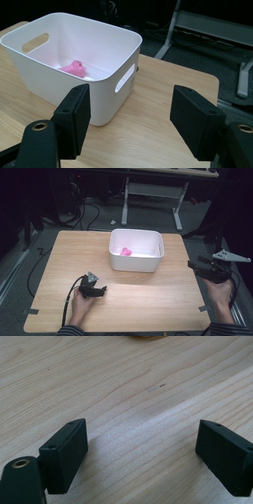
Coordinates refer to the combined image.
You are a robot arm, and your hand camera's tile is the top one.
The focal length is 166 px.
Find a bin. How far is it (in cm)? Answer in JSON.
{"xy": [70, 57], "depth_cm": 50.1}
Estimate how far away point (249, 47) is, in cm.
174.6
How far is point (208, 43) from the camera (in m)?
1.858
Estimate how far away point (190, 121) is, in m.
0.084
